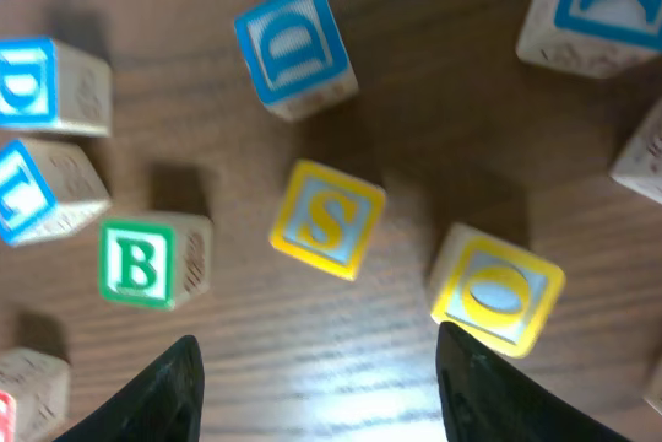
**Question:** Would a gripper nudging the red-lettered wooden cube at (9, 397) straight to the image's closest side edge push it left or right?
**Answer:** left

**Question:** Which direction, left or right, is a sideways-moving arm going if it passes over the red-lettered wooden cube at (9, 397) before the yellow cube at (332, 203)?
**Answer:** right

